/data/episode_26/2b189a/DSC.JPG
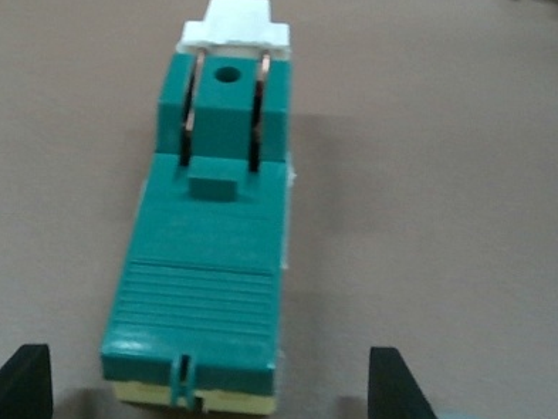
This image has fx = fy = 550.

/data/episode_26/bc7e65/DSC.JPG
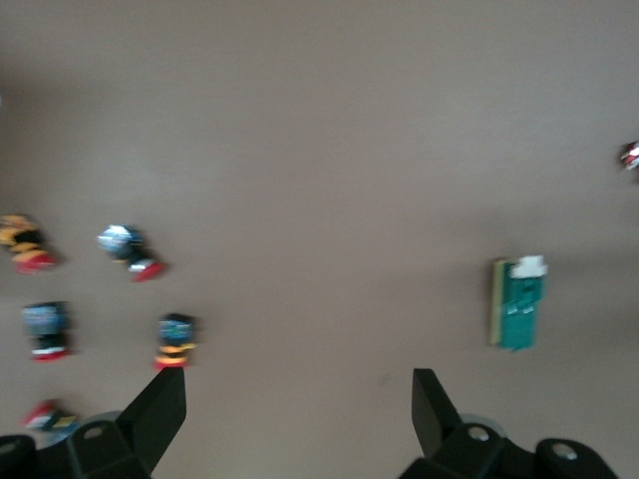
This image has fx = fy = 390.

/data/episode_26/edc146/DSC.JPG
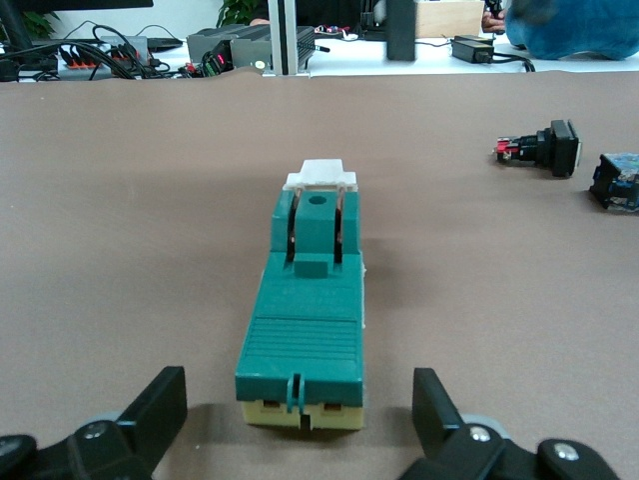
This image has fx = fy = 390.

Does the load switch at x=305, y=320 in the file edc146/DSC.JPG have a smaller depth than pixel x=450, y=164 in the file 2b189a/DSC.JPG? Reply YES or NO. YES
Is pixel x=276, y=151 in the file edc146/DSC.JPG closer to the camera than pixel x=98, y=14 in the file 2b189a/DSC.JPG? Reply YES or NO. NO
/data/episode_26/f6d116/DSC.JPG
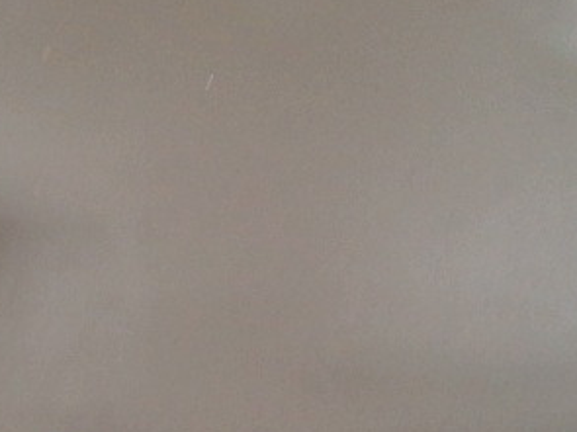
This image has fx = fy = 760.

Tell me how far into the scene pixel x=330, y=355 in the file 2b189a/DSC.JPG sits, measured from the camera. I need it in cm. 16.6cm
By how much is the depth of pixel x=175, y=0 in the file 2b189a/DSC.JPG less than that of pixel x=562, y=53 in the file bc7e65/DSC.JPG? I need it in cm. 21.3cm
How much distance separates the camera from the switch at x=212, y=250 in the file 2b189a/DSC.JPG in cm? 15.1cm
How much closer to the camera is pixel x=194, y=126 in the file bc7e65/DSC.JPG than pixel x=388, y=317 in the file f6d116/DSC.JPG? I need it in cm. 13.2cm
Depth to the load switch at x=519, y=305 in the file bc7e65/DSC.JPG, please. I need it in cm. 51.5cm
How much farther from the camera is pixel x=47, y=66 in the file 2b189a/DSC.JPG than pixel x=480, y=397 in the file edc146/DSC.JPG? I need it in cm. 9.7cm
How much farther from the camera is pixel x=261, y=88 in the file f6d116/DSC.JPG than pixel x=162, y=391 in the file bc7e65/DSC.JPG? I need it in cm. 51.9cm
